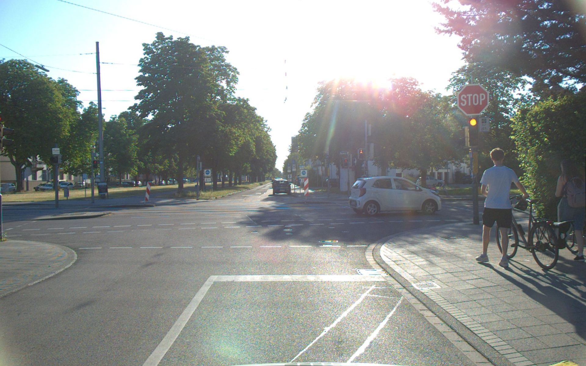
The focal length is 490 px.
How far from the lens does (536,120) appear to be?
11.7 m

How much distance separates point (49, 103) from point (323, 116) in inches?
1363

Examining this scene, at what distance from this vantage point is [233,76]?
5258cm

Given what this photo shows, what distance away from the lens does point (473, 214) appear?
725 inches

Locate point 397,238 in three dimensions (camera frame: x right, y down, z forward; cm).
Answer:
(253, 142, 1245)

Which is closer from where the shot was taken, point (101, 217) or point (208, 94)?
point (101, 217)

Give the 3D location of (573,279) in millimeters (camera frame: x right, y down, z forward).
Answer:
(3816, 1311, 6825)

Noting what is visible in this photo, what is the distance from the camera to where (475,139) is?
37996 millimetres

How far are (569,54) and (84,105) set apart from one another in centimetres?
7191

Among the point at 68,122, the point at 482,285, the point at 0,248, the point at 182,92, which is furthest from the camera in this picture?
the point at 68,122

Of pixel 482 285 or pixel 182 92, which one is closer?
pixel 482 285

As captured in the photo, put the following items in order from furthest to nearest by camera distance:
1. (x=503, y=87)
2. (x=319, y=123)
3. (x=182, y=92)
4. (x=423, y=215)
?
1. (x=319, y=123)
2. (x=182, y=92)
3. (x=503, y=87)
4. (x=423, y=215)

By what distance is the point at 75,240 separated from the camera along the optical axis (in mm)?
12991

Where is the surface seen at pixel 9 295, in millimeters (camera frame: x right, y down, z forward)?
(-3759, 1429, 6424)

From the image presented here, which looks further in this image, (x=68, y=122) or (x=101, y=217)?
(x=68, y=122)

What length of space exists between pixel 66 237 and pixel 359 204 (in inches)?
402

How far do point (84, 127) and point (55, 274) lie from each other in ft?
240

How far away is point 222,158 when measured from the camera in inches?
2537

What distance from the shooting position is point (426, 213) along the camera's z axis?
63.0ft

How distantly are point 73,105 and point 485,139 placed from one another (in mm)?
59458

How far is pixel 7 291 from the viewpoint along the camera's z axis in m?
6.67

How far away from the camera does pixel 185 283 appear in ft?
24.2

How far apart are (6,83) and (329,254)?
69415 millimetres
